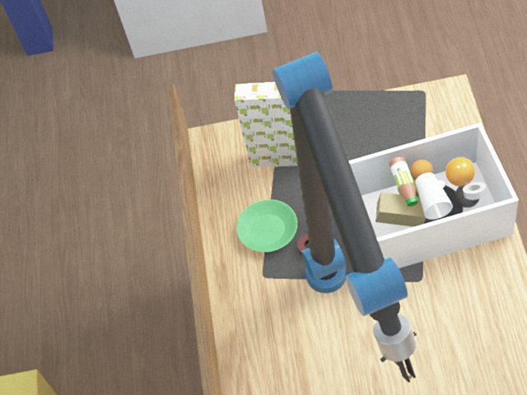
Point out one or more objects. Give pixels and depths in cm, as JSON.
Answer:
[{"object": "bottle", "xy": [403, 180], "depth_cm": 267.6}, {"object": "cup", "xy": [432, 197], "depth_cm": 262.3}]

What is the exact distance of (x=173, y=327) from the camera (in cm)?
370.7

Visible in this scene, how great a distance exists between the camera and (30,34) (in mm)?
4426

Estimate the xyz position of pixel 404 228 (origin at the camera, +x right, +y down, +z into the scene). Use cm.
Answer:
(38.4, 8.4, 277.9)

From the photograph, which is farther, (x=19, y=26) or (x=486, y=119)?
(x=19, y=26)

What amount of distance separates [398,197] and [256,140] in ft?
1.424

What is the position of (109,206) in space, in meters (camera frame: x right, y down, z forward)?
(-0.609, 0.037, 4.035)

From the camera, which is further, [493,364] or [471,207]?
[471,207]

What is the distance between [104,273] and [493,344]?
1.758 m

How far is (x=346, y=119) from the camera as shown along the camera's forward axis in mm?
3010

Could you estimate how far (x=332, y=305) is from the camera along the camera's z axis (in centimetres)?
268.4

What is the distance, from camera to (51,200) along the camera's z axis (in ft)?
13.417

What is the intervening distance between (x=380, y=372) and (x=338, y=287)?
0.257m

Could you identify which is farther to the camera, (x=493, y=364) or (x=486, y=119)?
(x=486, y=119)

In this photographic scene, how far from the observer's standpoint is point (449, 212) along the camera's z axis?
9.130ft

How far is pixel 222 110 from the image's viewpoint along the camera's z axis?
422.5cm

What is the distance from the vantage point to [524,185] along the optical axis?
3.838 m

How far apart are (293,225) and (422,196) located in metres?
0.374
